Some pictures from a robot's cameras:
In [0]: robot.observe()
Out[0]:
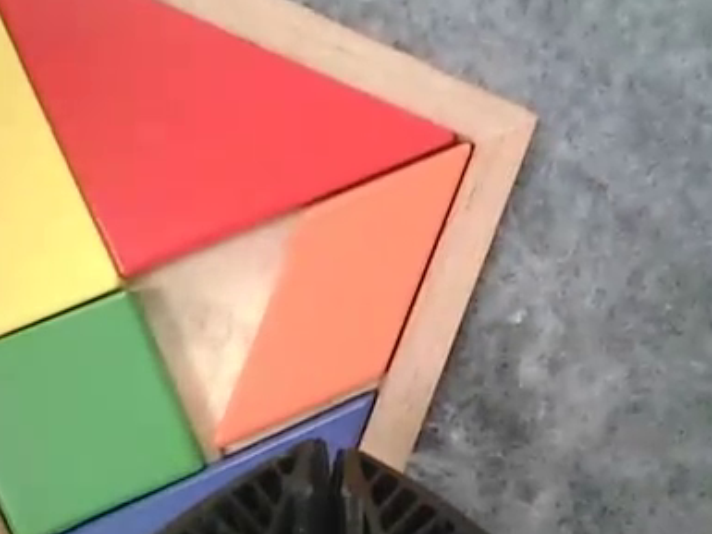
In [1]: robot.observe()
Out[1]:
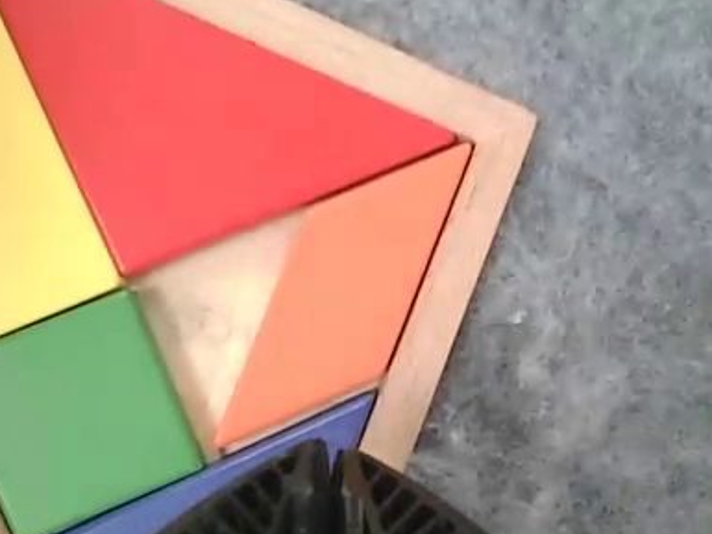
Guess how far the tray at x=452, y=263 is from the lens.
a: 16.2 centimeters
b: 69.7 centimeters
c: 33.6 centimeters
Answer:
a
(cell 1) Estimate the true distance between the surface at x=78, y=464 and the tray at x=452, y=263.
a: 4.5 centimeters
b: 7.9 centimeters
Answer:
b
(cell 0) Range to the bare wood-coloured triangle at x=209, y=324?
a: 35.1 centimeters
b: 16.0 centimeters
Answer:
b
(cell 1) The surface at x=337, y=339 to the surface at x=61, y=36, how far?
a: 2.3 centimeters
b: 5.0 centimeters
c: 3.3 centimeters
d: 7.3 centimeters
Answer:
d
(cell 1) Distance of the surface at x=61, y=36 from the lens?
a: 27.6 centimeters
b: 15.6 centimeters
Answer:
b
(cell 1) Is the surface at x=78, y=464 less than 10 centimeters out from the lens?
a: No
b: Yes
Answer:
a
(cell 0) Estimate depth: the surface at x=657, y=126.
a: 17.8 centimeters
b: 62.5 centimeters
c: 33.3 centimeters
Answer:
a
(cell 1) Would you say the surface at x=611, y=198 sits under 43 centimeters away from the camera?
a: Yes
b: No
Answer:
a
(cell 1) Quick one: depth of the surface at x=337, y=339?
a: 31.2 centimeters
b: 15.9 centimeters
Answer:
b
